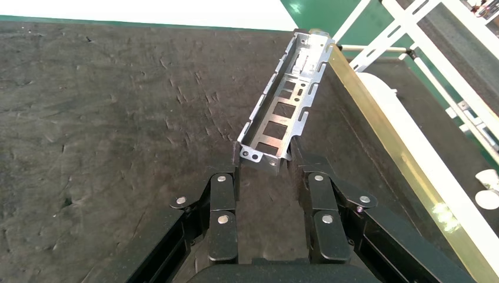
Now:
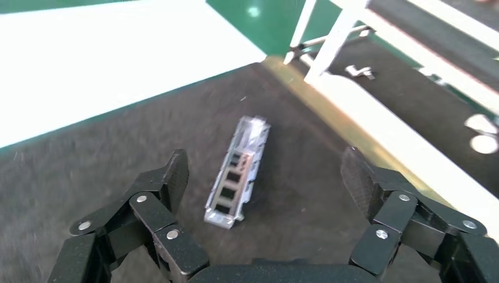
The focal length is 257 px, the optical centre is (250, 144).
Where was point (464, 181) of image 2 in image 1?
[476, 221]
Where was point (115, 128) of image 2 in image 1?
[139, 39]
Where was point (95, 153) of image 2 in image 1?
[110, 56]
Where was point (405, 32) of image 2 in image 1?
[451, 60]
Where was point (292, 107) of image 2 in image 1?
[327, 85]
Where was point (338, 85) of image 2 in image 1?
[374, 85]
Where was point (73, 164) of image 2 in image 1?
[84, 59]
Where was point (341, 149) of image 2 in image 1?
[366, 142]
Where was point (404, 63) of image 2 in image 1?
[433, 97]
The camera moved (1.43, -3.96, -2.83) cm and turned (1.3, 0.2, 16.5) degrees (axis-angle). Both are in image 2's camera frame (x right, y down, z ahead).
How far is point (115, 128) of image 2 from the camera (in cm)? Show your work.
In image 1: (139, 39)
Lens distortion: small
With the camera's turn undone = (139, 39) rotated by (-1.3, -0.2, -16.5) degrees = (114, 81)
Shift in y = 81 - 128 = -47 px
Pixels from centre = 81 - 144 = -63 px
Depth = (focal length * move down - pixels from centre * move ahead) / shift = (257 * (-3.96) - (-63) * (-2.83)) / (-47) = (-1017.72 - 178.29) / (-47) = -1196.01 / (-47) = 25.4 cm
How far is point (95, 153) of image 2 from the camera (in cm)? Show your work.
In image 1: (110, 56)
Lens distortion: small
With the camera's turn undone = (110, 56) rotated by (-1.3, -0.2, -16.5) degrees = (91, 105)
Shift in y = 105 - 153 = -48 px
Pixels from centre = 105 - 144 = -39 px
Depth = (focal length * move down - pixels from centre * move ahead) / shift = (257 * (-3.96) - (-39) * (-2.83)) / (-48) = (-1017.72 - 110.37) / (-48) = -1128.09 / (-48) = 23.5 cm
